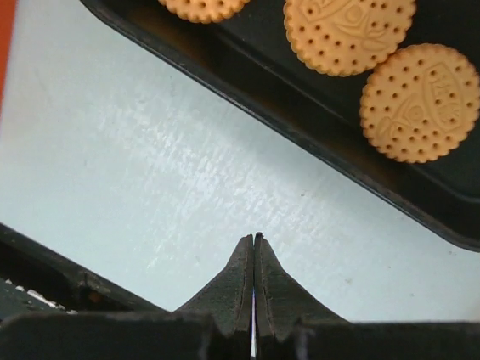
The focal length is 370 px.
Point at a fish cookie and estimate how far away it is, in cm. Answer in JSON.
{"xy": [420, 102], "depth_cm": 14.8}
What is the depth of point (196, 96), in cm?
16.8
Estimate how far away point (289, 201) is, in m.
0.19
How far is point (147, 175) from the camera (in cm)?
19.0
